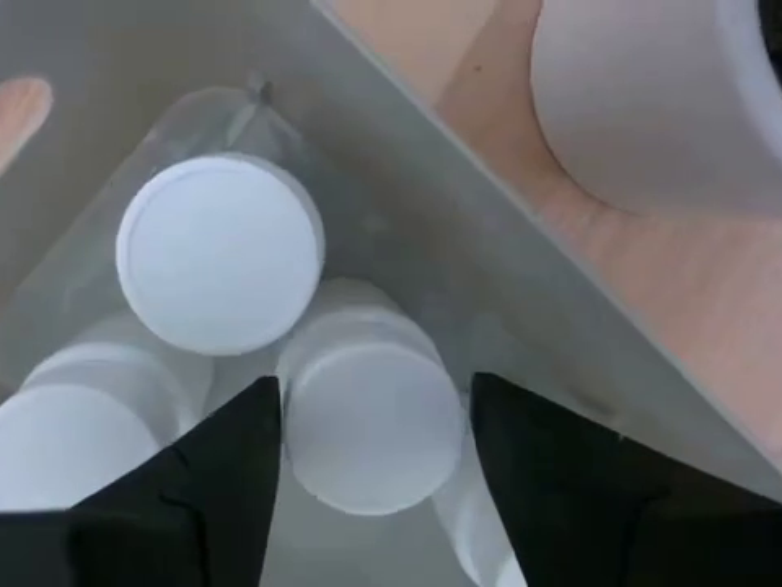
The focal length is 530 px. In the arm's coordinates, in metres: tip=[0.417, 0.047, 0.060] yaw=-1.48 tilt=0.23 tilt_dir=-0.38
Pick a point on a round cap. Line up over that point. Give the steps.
Round cap: at (219, 237)
Going straight down, the gripper lands at: (372, 391)
Gap right in the picture ≈ -0.029 m
Gap up in the picture ≈ 0.032 m
Picture right, in the arm's axes = (cos(yaw), sin(yaw)) = (cos(-1.48), sin(-1.48)) = (0.091, -0.996)
Picture up, in the arm's axes = (-sin(yaw), cos(yaw)) = (0.996, 0.091)
Move = gap right × picture right + gap up × picture up = -0.029 × (0.091, -0.996) + 0.032 × (0.996, 0.091) = (0.029, 0.032) m
New position = tip + move = (0.417, 0.047) + (0.029, 0.032) = (0.446, 0.079) m
Length of the move = √(0.029² + 0.032²) = 0.043 m
Lined up to begin with (within 0.02 m)? 0.043 ≥ 0.02, so no
